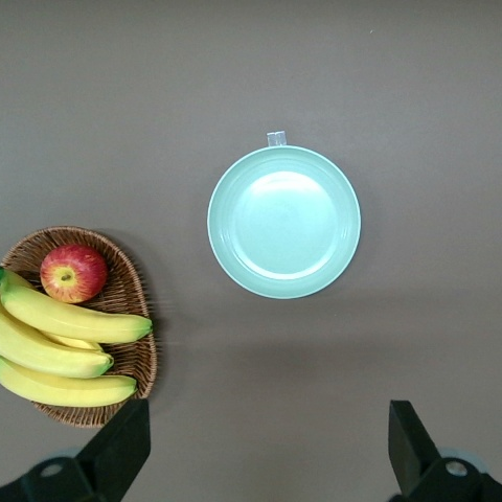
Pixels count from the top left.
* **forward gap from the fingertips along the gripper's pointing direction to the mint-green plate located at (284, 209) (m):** 0.39
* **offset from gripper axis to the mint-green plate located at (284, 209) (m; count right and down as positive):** -0.01, -0.09
